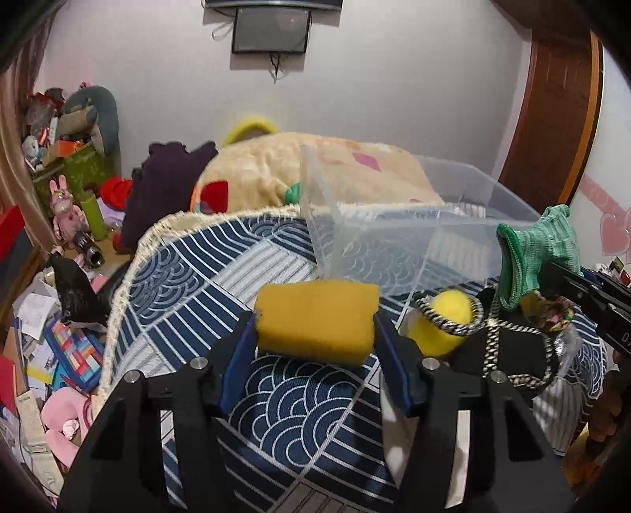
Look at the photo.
Prompt: is the point at (171, 122) more distant from the lens than the point at (223, 153)
[A] Yes
[B] No
Response: A

Prompt: Is the point at (310, 126) further back in the scene than the point at (477, 263)?
[A] Yes
[B] No
Response: A

Prompt: Which is nearest the camera out of the point at (468, 114) and the point at (243, 100)?
[A] the point at (243, 100)
[B] the point at (468, 114)
Response: A

Prompt: Where along the depth axis is the point at (380, 130), counting from the camera?
[A] 33 in
[B] 93 in
[C] 55 in
Response: C

Prompt: Give me the direct distance from the point at (310, 126) to the point at (223, 153).
[A] 36 in
[B] 17 in
Response: A

Prompt: Find the distance between the point at (468, 114) and the point at (243, 100).
[A] 64 in
[B] 31 in
Response: A

